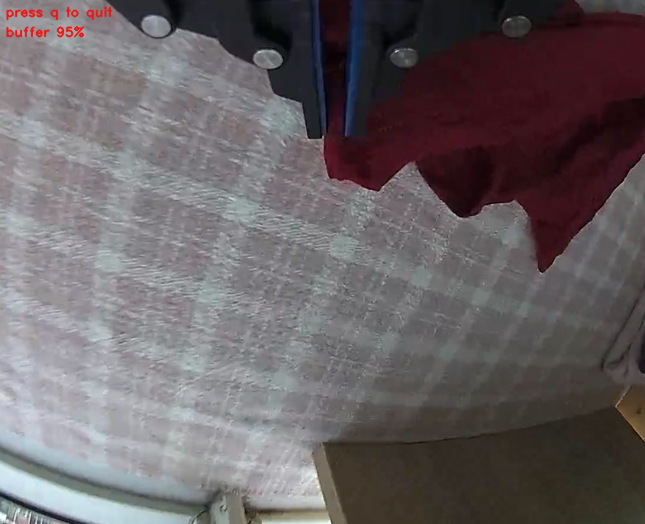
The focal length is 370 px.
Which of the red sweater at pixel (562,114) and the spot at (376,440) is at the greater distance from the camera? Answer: The spot at (376,440).
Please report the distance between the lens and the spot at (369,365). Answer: 21.8 centimeters.
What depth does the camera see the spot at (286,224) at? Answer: 16.5 centimeters.
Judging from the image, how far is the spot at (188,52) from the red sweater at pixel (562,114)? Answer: 19.3 centimeters.
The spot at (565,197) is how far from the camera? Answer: 18.2 centimeters.
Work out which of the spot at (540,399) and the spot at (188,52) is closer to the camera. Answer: The spot at (188,52).
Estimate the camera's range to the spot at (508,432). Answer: 29.9 centimeters.
